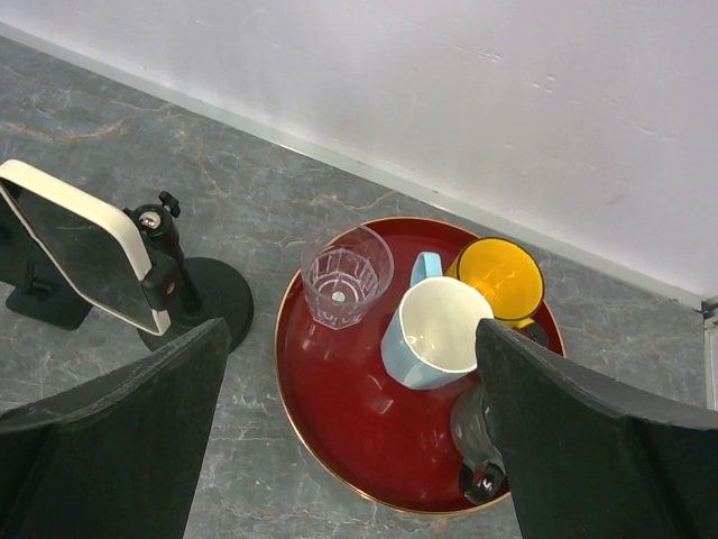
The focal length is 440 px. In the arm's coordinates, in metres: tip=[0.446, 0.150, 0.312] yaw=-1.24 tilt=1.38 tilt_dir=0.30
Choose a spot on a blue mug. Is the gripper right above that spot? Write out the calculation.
Blue mug: pixel (427, 343)
Spot straight below the gripper: (304, 443)
Gap right in the picture ≈ 0.120 m
Gap up in the picture ≈ 0.097 m
Picture right, in the arm's axes = (cos(yaw), sin(yaw)) = (cos(-1.24), sin(-1.24)) = (0.325, -0.946)
Picture up, in the arm's axes = (-sin(yaw), cos(yaw)) = (0.946, 0.325)
Move = gap right × picture right + gap up × picture up = 0.120 × (0.325, -0.946) + 0.097 × (0.946, 0.325) = (0.131, -0.082) m
New position = tip + move = (0.446, 0.150) + (0.131, -0.082) = (0.577, 0.068) m
Length of the move = √(0.131² + (-0.082)²) = 0.155 m
Lined up (within 0.02 m)? 0.155 ≥ 0.02, so no
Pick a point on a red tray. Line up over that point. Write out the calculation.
Red tray: pixel (379, 435)
Spot straight below the gripper: (304, 443)
Gap right in the picture ≈ 0.072 m
Gap up in the picture ≈ 0.011 m
Picture right, in the arm's axes = (cos(yaw), sin(yaw)) = (cos(-1.24), sin(-1.24)) = (0.325, -0.946)
Picture up, in the arm's axes = (-sin(yaw), cos(yaw)) = (0.946, 0.325)
Move = gap right × picture right + gap up × picture up = 0.072 × (0.325, -0.946) + 0.011 × (0.946, 0.325) = (0.034, -0.065) m
New position = tip + move = (0.446, 0.150) + (0.034, -0.065) = (0.480, 0.085) m
Length of the move = √(0.034² + (-0.065)²) = 0.073 m
Lined up already (within 0.02 m)? 0.073 ≥ 0.02, so no
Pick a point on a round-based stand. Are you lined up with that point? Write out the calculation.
Round-based stand: pixel (222, 289)
Spot straight below the gripper: (304, 443)
Gap right in the picture ≈ -0.088 m
Gap up in the picture ≈ 0.146 m
Picture right, in the arm's axes = (cos(yaw), sin(yaw)) = (cos(-1.24), sin(-1.24)) = (0.325, -0.946)
Picture up, in the arm's axes = (-sin(yaw), cos(yaw)) = (0.946, 0.325)
Move = gap right × picture right + gap up × picture up = -0.088 × (0.325, -0.946) + 0.146 × (0.946, 0.325) = (0.110, 0.131) m
New position = tip + move = (0.446, 0.150) + (0.110, 0.131) = (0.556, 0.281) m
Length of the move = √(0.110² + 0.131²) = 0.171 m
Lined up (within 0.02 m)? 0.171 ≥ 0.02, so no
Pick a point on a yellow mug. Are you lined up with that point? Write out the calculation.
Yellow mug: pixel (491, 264)
Spot straight below the gripper: (304, 443)
Gap right in the picture ≈ 0.179 m
Gap up in the picture ≈ 0.168 m
Picture right, in the arm's axes = (cos(yaw), sin(yaw)) = (cos(-1.24), sin(-1.24)) = (0.325, -0.946)
Picture up, in the arm's axes = (-sin(yaw), cos(yaw)) = (0.946, 0.325)
Move = gap right × picture right + gap up × picture up = 0.179 × (0.325, -0.946) + 0.168 × (0.946, 0.325) = (0.217, -0.115) m
New position = tip + move = (0.446, 0.150) + (0.217, -0.115) = (0.663, 0.035) m
Length of the move = √(0.217² + (-0.115)²) = 0.246 m
Lined up (within 0.02 m)? 0.246 ≥ 0.02, so no
